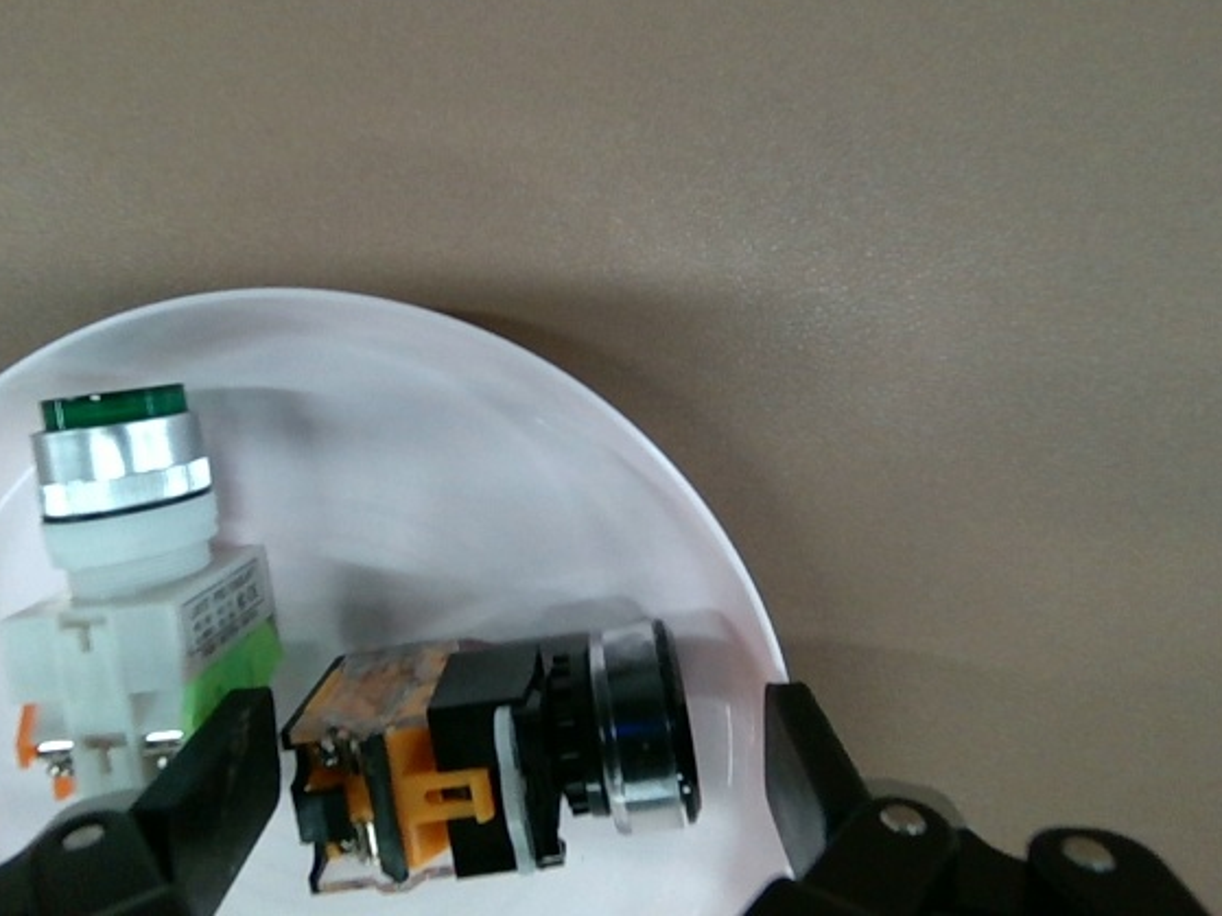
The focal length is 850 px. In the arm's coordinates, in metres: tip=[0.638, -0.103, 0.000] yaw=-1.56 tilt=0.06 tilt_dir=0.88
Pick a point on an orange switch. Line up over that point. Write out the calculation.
Orange switch: at (492, 755)
Spot straight below the gripper: (519, 702)
Offset right in the picture ≈ -0.002 m
Offset up in the picture ≈ 0.003 m
Picture right, in the arm's axes = (cos(yaw), sin(yaw)) = (cos(-1.56), sin(-1.56)) = (0.011, -1.000)
Picture up, in the arm's axes = (-sin(yaw), cos(yaw)) = (1.000, 0.011)
Move = offset right · picture right + offset up · picture up = -0.002 · (0.011, -1.000) + 0.003 · (1.000, 0.011) = (0.003, 0.002) m
Goal = tip + move = (0.638, -0.103) + (0.003, 0.002) = (0.641, -0.101) m
Distance to move = √(0.003² + 0.002²) = 0.004 m
Lined up before the move (within 0.02 m)? 0.004 < 0.02, so yes
